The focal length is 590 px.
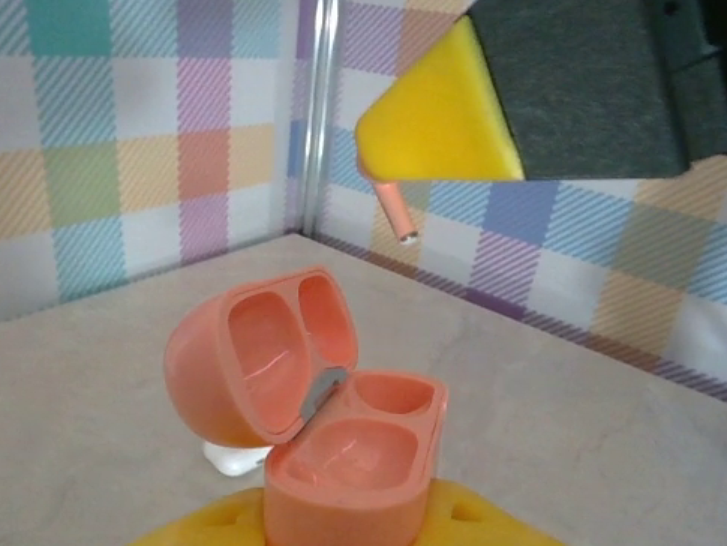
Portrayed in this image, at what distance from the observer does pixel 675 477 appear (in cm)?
50.0

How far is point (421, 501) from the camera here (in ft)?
0.23

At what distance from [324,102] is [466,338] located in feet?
1.43

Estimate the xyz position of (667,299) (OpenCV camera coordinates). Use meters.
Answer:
(0.364, 0.032, 0.716)

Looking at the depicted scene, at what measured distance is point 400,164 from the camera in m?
0.14

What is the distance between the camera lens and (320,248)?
0.90 m

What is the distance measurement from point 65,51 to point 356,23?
42.5cm

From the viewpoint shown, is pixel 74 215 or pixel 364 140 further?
pixel 74 215

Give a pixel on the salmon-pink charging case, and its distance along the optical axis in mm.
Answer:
(347,545), 65 mm

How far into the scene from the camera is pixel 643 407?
59.8 cm

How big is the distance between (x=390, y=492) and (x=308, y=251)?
0.82m

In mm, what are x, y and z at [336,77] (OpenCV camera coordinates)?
(-41, -293, 900)

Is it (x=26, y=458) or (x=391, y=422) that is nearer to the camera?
(x=391, y=422)

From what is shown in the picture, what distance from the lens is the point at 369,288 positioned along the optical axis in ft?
2.56

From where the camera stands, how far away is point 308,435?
82mm

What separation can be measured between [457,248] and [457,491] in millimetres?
791

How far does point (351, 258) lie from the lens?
87.2 cm

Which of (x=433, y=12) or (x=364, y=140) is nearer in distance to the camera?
(x=364, y=140)
